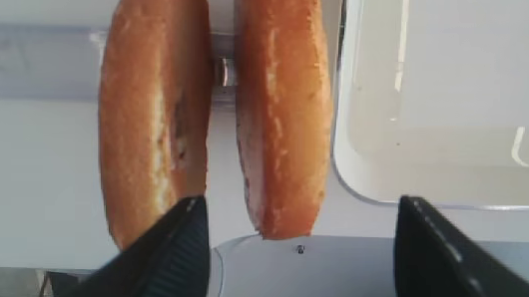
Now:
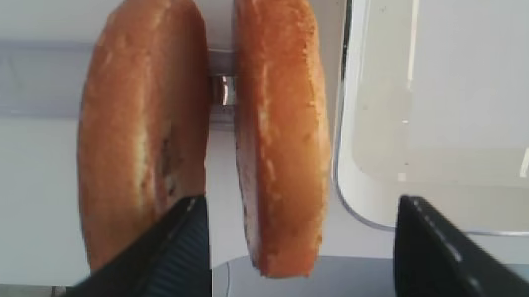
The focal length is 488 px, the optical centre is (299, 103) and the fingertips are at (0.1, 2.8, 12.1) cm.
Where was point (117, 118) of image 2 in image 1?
[136, 78]
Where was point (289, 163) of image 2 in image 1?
[295, 120]
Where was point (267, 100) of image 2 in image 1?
[274, 62]
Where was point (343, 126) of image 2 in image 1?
[339, 109]
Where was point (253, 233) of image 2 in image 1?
[257, 195]
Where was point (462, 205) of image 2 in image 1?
[453, 182]
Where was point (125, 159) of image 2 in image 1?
[143, 117]
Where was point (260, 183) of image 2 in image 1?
[266, 141]
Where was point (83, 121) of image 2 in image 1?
[104, 81]
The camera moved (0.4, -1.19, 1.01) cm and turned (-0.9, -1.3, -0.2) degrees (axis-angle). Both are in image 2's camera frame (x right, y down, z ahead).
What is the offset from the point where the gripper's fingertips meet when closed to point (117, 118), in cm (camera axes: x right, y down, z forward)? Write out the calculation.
Match in image 1: (136, 78)
Lens distortion: small
Corrected for the turn = (136, 78) rotated by (0.9, 1.3, 0.2) degrees = (148, 70)
Parallax in y = 70 - 118 = -48 px
Pixels from centre = 70 - 103 = -33 px
Depth = (focal length · move down - pixels from centre · move ahead) / parallax = (488 · (-1.19) - (-33) · 1.01) / (-48) = (-580.72 - (-33.33)) / (-48) = -547.39 / (-48) = 11.4 cm
Right of the camera = (x - centre x) · depth / focal length = (117 - 299) · 11.4 / 488 = -4.3 cm
Down from the camera = (y - centre y) · depth / focal length = (118 - 103) · 11.4 / 488 = 0.4 cm
Offset = (right, down, depth) - fingertips = (-4.3, 0.4, 11.4) - (0.1, 2.8, 12.1) = (-4.4, -2.4, -0.7) cm
Between the fingers? no
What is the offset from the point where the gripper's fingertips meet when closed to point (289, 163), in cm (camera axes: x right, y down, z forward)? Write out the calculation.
Match in image 1: (295, 120)
Lens distortion: small
Corrected for the turn = (295, 120) rotated by (0.9, 1.3, 0.2) degrees = (306, 112)
Parallax in y = 112 - 163 = -51 px
Pixels from centre = 112 - 103 = 9 px
Depth = (focal length · move down - pixels from centre · move ahead) / parallax = (488 · (-1.19) - 9 · 1.01) / (-51) = (-580.72 - 9.09) / (-51) = -589.81 / (-51) = 11.6 cm
Right of the camera = (x - centre x) · depth / focal length = (289 - 299) · 11.6 / 488 = -0.2 cm
Down from the camera = (y - centre y) · depth / focal length = (163 - 103) · 11.6 / 488 = 1.4 cm
Offset = (right, down, depth) - fingertips = (-0.2, 1.4, 11.6) - (0.1, 2.8, 12.1) = (-0.3, -1.4, -0.5) cm
Between the fingers? maybe
